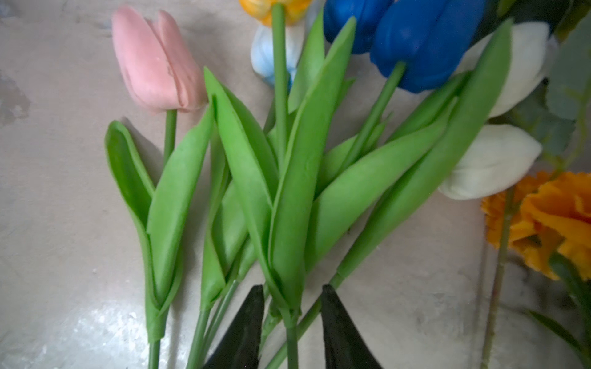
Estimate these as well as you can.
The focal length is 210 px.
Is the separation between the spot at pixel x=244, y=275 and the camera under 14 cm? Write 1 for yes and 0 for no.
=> 1
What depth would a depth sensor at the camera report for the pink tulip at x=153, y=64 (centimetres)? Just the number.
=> 9.0
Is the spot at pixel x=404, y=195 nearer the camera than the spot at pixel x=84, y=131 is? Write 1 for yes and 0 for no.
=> 1
